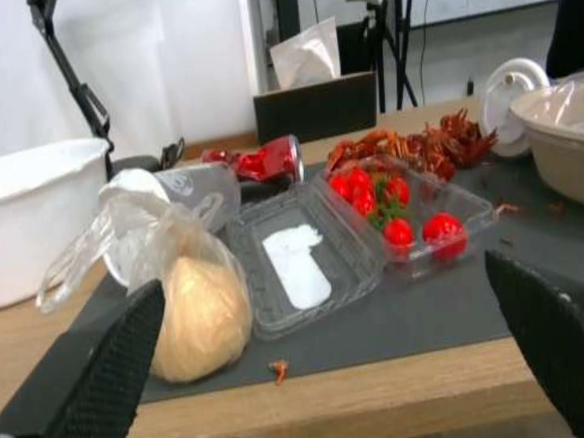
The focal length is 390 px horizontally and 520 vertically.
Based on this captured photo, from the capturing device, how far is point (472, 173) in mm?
478

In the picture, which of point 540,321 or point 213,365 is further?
point 213,365

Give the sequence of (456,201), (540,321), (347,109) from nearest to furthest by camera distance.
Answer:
(540,321) < (456,201) < (347,109)

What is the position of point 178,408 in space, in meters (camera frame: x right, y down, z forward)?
(-0.075, 0.094, 0.248)

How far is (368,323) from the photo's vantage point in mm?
281

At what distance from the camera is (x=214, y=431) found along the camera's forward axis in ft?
0.75

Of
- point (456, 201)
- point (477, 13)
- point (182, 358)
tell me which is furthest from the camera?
point (477, 13)

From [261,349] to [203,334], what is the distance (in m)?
0.05

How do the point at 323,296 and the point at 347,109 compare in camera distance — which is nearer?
the point at 323,296

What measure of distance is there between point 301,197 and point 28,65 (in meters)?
0.68

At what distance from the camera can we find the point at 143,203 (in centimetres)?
26.2

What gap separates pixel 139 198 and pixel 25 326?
0.21 metres

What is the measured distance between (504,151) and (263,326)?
37.1 centimetres

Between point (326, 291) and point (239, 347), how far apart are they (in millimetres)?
80

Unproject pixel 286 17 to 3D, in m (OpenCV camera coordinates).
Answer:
(-0.014, -0.355, 0.930)

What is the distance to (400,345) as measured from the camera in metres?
0.26

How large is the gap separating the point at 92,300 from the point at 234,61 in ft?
1.63

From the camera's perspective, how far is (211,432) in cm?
22.8

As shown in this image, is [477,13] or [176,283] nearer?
[176,283]

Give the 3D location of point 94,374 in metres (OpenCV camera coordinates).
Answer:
(-0.043, 0.026, 0.083)

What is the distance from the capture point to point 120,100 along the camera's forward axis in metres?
0.82

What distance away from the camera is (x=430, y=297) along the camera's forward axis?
29.3cm

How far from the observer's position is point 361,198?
15.83 inches
